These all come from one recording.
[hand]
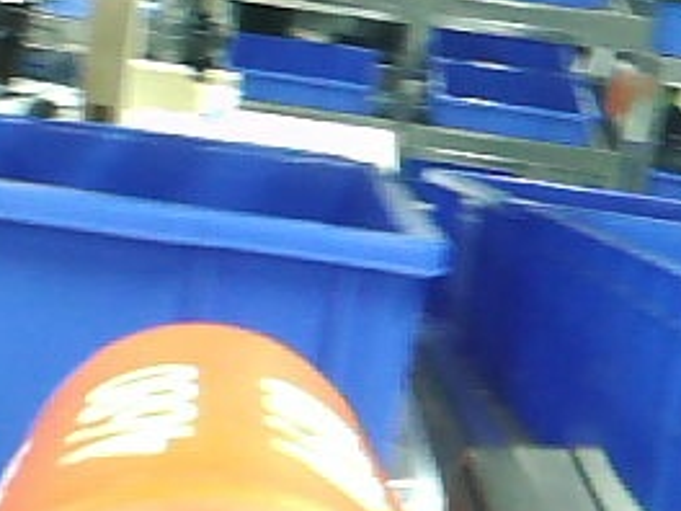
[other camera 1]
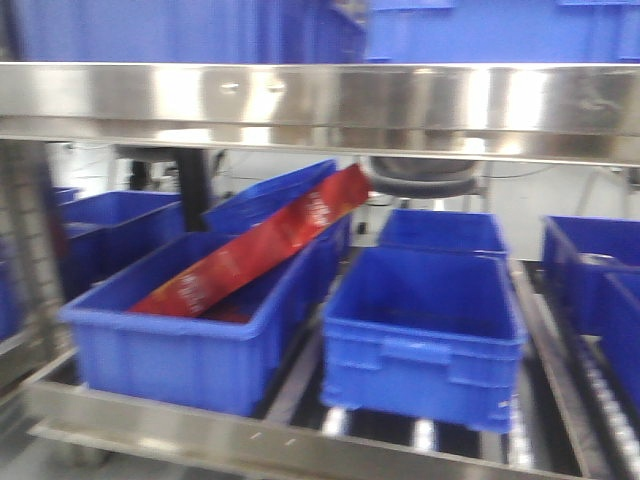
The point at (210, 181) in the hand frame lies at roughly 100.2cm from the camera.
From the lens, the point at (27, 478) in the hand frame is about 11.1cm away.
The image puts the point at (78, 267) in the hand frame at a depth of 55.0cm.
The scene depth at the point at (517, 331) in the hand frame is 96.9cm.
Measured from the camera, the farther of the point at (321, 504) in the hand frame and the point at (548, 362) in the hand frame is the point at (548, 362) in the hand frame.
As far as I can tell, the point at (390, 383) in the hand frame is 58.5cm from the camera.
